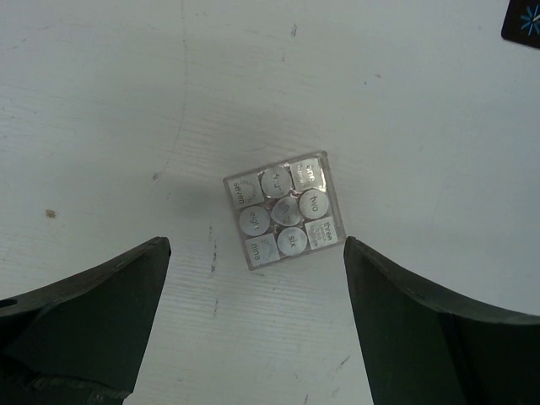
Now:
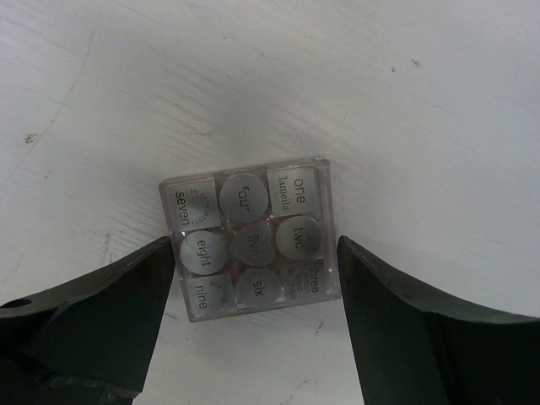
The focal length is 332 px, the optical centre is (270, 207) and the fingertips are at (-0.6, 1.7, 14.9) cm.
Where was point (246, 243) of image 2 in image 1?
[281, 211]
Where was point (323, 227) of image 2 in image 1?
[329, 195]
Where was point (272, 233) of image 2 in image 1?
[296, 202]
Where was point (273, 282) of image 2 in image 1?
[301, 235]
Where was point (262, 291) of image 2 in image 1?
[295, 243]
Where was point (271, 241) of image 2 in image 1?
[297, 208]
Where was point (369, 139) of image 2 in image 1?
[350, 133]
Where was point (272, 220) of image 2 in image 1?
[295, 194]
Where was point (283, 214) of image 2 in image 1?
[302, 189]
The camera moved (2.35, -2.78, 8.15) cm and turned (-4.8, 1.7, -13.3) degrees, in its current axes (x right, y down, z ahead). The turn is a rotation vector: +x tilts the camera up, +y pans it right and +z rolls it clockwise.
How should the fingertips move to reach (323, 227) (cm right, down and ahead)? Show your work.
In image 1: (329, 195)
Lens distortion: small
Without the rotation = (329, 195) rotated by (4.8, -1.7, 13.3) degrees = (324, 180)
Shift in y = 180 - 227 = -47 px
Pixels from centre = 180 - 207 = -27 px
Depth = (focal length * move down - pixels from centre * move ahead) / shift = (332 * (-2.78) - (-27) * 8.15) / (-47) = (-922.96 - (-220.05)) / (-47) = -702.91 / (-47) = 15.0 cm
Right of the camera = (x - centre x) * depth / focal length = (323 - 270) * 15.0 / 332 = 2.4 cm
Down from the camera = (y - centre y) * depth / focal length = (227 - 207) * 15.0 / 332 = 0.9 cm
From the fingertips = (right, down, depth) - fingertips = (2.4, 0.9, 15.0) - (-0.6, 1.7, 14.9) = (3.0, -0.8, 0.1) cm
Between the fingers? maybe
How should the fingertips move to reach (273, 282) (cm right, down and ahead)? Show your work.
In image 1: (301, 235)
Lens distortion: small
Without the rotation = (301, 235) rotated by (4.8, -1.7, 13.3) degrees = (287, 213)
Shift in y = 213 - 282 = -69 px
Pixels from centre = 213 - 207 = 6 px
Depth = (focal length * move down - pixels from centre * move ahead) / shift = (332 * (-2.78) - 6 * 8.15) / (-69) = (-922.96 - 48.9) / (-69) = -971.86 / (-69) = 14.1 cm
Right of the camera = (x - centre x) * depth / focal length = (273 - 270) * 14.1 / 332 = 0.1 cm
Down from the camera = (y - centre y) * depth / focal length = (282 - 207) * 14.1 / 332 = 3.2 cm
From the fingertips = (right, down, depth) - fingertips = (0.1, 3.2, 14.1) - (-0.6, 1.7, 14.9) = (0.7, 1.5, -0.8) cm
Between the fingers? yes
